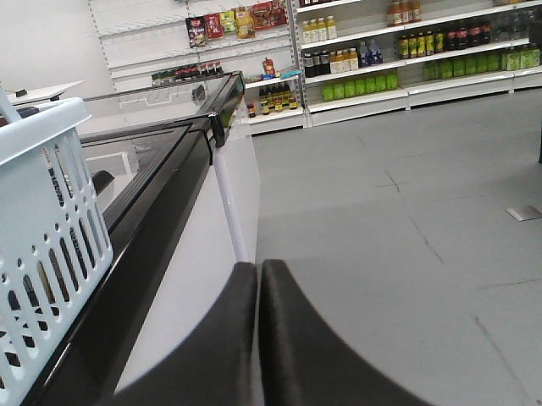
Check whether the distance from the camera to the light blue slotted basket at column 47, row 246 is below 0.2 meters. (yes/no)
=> no
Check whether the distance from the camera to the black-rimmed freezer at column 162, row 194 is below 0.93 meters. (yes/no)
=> yes
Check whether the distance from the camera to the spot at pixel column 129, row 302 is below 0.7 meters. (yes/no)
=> yes
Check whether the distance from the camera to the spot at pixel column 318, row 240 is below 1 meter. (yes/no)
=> no
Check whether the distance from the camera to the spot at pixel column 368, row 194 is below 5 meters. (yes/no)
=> yes
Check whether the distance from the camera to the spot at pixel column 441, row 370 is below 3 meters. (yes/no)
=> yes
